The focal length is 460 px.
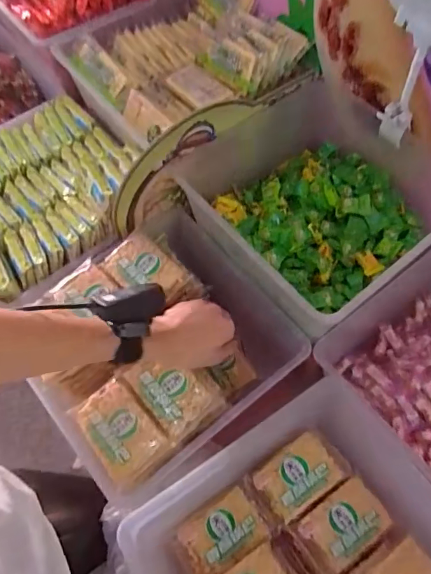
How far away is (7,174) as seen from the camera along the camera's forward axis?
0.727m

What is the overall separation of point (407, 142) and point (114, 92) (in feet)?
1.609

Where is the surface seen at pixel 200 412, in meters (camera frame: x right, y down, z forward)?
(-0.017, 0.149, 0.537)

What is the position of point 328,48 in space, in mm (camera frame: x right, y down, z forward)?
(166, -347, 673)

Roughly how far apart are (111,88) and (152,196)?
19.6cm

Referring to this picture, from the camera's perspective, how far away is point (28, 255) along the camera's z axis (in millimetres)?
648

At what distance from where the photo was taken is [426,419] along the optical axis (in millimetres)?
587

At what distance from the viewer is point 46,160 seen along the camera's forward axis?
747mm

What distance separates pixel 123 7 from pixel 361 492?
80.9 centimetres

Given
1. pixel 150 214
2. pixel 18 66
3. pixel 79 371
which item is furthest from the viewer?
pixel 18 66

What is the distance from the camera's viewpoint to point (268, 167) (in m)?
0.770

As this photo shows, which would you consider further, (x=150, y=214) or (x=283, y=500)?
(x=150, y=214)

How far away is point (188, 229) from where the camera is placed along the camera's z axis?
67.0 centimetres

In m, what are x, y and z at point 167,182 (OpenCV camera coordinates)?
(-0.065, -0.143, 0.639)

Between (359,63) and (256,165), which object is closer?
(359,63)

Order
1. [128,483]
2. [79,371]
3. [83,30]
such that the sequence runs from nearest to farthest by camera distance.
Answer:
[128,483] → [79,371] → [83,30]

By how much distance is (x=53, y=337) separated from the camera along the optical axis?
0.426m

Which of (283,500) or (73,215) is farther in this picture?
(73,215)

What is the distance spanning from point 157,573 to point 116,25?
80.1cm

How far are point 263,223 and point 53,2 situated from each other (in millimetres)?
519

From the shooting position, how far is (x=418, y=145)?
0.782 metres

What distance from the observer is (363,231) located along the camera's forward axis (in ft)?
2.162

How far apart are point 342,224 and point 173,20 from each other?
1.605 feet
